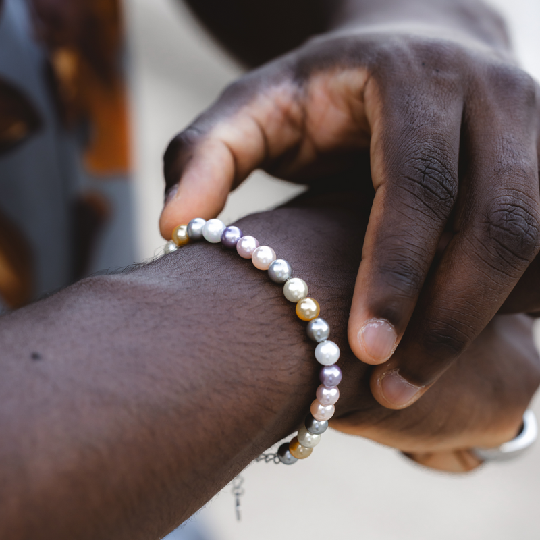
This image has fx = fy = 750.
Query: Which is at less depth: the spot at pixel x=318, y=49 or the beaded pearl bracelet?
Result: the beaded pearl bracelet
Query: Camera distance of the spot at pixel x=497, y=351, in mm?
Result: 237 millimetres
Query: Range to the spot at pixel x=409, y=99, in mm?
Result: 203 millimetres
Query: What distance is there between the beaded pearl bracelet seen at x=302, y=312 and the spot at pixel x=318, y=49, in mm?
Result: 93 millimetres
